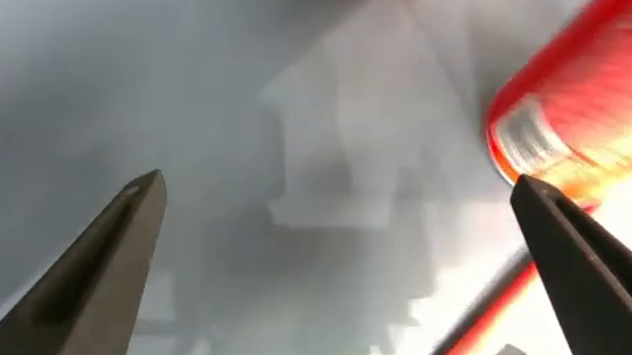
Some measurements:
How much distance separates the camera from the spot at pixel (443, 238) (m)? 0.201m
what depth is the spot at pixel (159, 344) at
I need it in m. 0.184m
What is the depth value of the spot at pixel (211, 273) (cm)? 19.4cm
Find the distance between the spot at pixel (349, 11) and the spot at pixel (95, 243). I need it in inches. 7.1in
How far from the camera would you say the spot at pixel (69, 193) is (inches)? 8.0in
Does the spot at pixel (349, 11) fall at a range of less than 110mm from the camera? no
